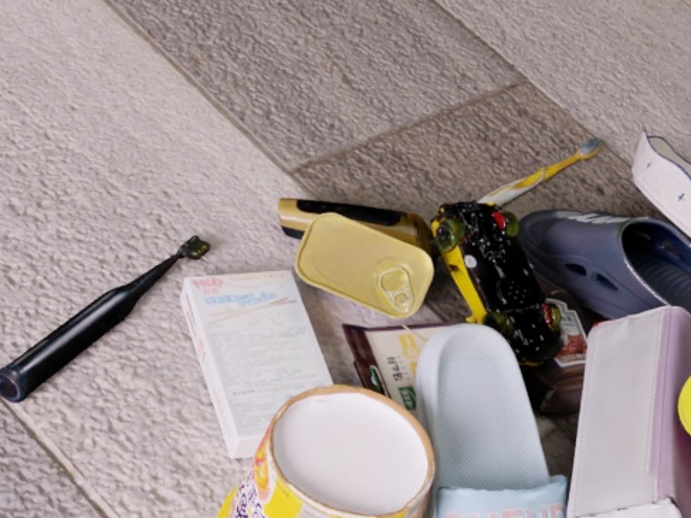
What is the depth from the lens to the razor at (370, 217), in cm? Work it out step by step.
Opposite edges: (277, 214), (432, 235)
Actual span across the line of sight ≈ 13.0 cm
Span in pixels = √((432 − 277)² + (235 − 214)²) = 156 px
Focal length ≈ 1300 px
Distance = focal length × actual span ÷ span in pixels = 1300 × 13.0 ÷ 156 = 108.3 cm
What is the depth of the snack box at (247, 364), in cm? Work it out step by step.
Opposite edges: (193, 276), (251, 458)
Actual span across the line of sight ≈ 14.2 cm
Span in pixels = √((251 − 193)² + (458 − 276)²) = 191 px
Distance = focal length × actual span ÷ span in pixels = 1300 × 14.2 ÷ 191 = 96.6 cm
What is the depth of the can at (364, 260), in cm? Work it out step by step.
Opposite edges: (300, 239), (428, 291)
Actual span across the line of sight ≈ 10.8 cm
Span in pixels = √((428 − 300)² + (291 − 239)²) = 138 px
Distance = focal length × actual span ÷ span in pixels = 1300 × 10.8 ÷ 138 = 101.7 cm
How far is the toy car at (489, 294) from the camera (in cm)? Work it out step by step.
Opposite edges: (462, 202), (534, 367)
Actual span across the line of sight ≈ 14.3 cm
Span in pixels = √((534 − 462)² + (367 − 202)²) = 180 px
Distance = focal length × actual span ÷ span in pixels = 1300 × 14.3 ÷ 180 = 103.3 cm
